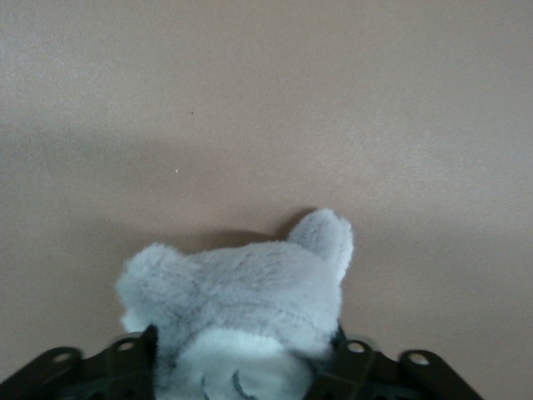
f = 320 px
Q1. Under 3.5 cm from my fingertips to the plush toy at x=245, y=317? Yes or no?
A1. no

